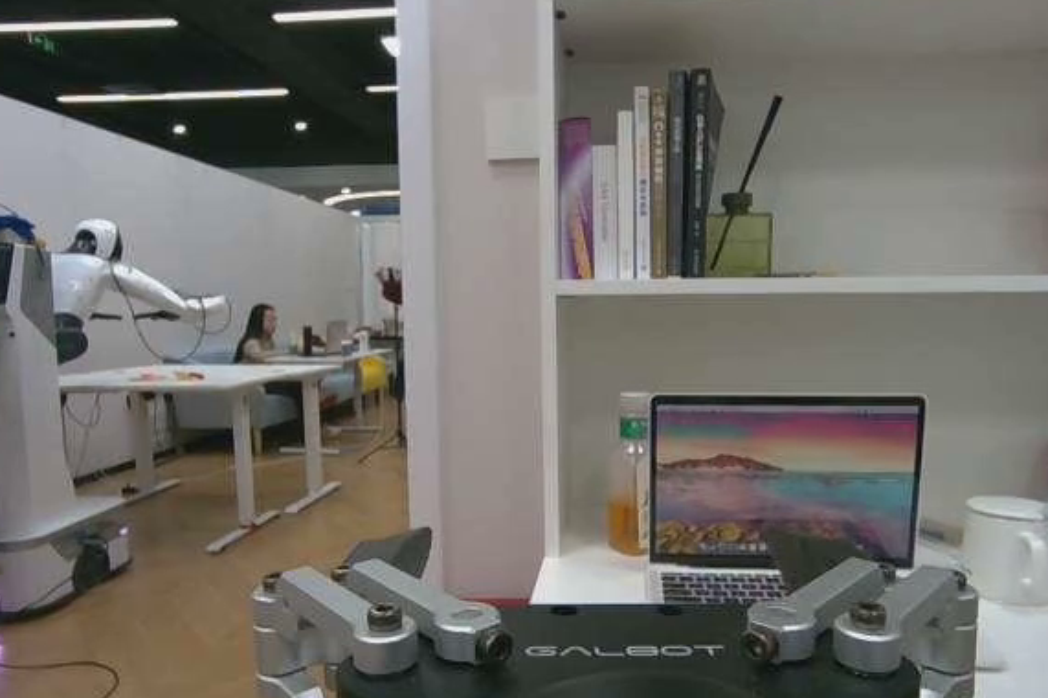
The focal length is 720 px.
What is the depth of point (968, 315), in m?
1.079
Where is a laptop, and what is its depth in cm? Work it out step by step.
Position in the image: (747, 467)
Edges: (650, 499), (916, 499)
Apparent size = 916 - 650 = 266 px
Real size ≈ 29.9 cm
Depth = focal length * real size / apparent size = 720 * 29.9 / 266 = 80.9 cm
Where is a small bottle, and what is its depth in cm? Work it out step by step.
Position in the image: (628, 513)
Edges: (628, 394), (628, 553)
Apparent size = 553 - 394 = 159 px
Real size ≈ 20.3 cm
Depth = focal length * real size / apparent size = 720 * 20.3 / 159 = 91.9 cm
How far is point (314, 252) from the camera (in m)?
5.905
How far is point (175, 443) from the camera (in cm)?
510.8
